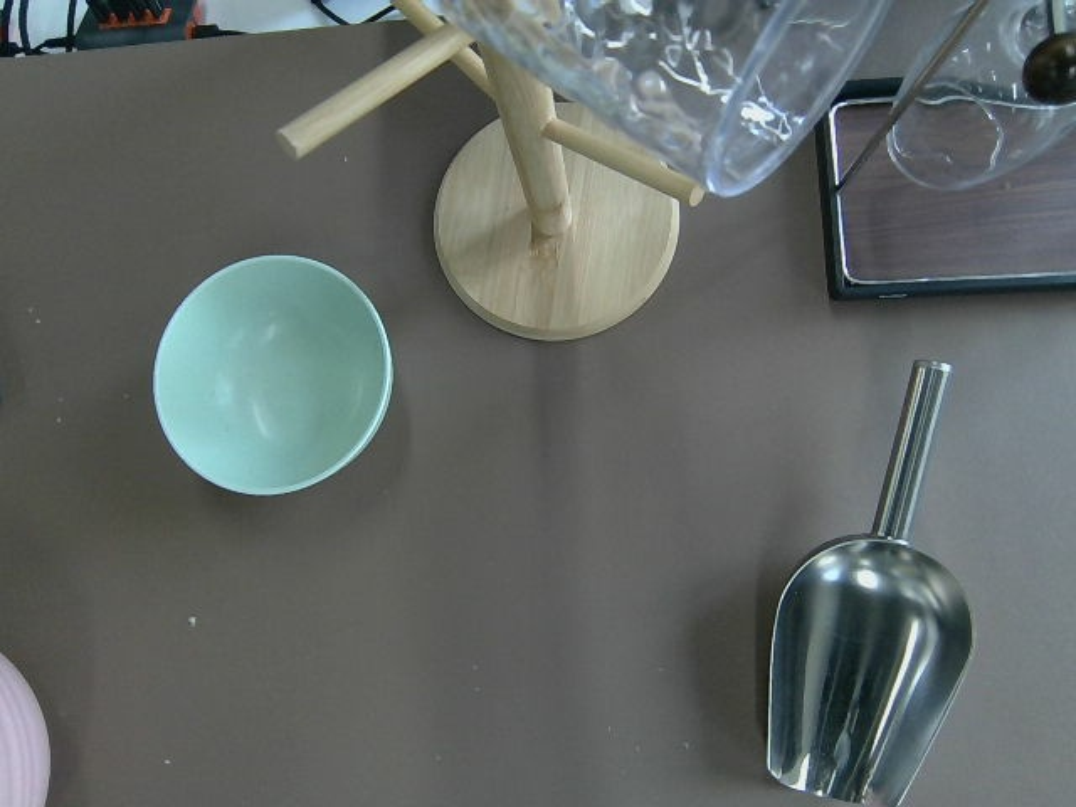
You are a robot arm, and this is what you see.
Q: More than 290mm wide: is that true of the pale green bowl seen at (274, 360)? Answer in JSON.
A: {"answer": false}
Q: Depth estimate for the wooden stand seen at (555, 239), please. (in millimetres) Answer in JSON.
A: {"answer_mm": 470}
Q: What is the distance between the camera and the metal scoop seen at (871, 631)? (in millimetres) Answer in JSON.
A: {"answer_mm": 412}
